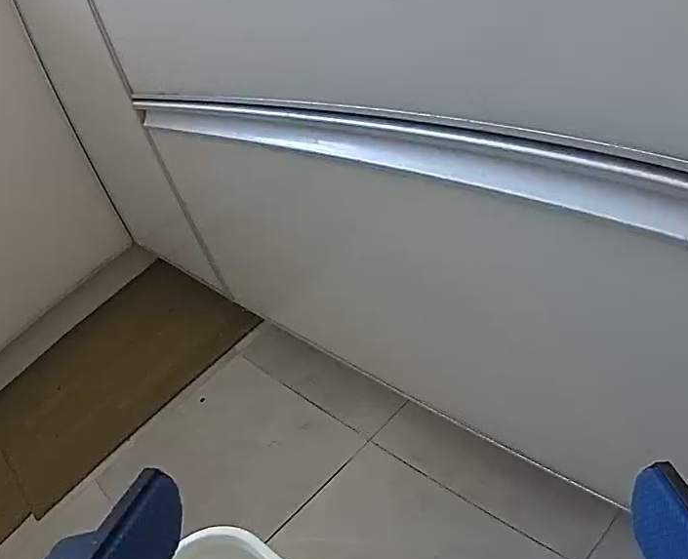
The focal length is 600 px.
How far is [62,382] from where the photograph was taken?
3.329ft

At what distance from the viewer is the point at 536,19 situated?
255 millimetres

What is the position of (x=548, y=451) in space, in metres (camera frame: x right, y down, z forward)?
(0.175, 0.148, 0.484)

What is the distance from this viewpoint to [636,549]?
494 millimetres

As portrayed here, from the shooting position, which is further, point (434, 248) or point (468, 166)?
point (434, 248)

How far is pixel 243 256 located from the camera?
73.7cm

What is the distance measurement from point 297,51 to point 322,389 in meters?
0.508

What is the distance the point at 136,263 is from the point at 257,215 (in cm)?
66.6

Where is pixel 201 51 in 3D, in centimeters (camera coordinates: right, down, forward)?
(-13.0, -20.3, 50.2)

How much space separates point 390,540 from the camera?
1.965 ft

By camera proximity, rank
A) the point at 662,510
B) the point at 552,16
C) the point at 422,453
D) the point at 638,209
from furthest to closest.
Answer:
the point at 422,453 > the point at 638,209 > the point at 552,16 > the point at 662,510

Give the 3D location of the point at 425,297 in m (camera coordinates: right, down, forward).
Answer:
(0.065, 0.014, 0.478)

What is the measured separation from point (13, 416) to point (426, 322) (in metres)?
0.868

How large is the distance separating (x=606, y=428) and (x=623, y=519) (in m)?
0.199

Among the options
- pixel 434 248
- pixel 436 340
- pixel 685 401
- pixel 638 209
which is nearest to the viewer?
pixel 638 209

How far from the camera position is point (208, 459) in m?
0.772

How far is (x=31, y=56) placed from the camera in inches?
35.96

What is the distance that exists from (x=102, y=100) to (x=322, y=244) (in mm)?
464

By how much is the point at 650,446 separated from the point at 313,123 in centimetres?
34.1

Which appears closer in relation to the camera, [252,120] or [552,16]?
[552,16]

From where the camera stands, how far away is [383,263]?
497 millimetres

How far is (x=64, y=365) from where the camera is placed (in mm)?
1051

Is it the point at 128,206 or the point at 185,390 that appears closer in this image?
the point at 185,390
